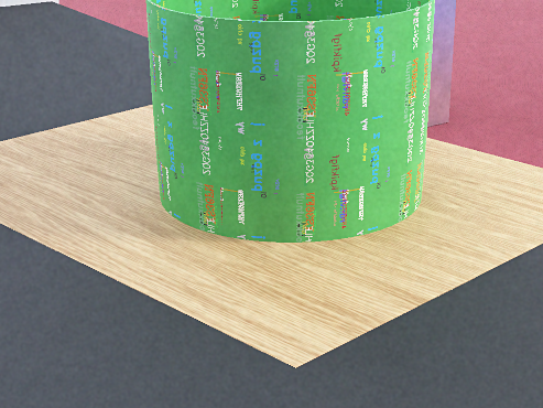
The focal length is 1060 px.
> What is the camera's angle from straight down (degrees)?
roughly 69°
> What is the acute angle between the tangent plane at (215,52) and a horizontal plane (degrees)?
roughly 90°
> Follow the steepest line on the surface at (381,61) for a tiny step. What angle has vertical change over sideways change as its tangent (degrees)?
roughly 90°
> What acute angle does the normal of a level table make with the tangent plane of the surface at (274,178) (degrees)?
roughly 1°
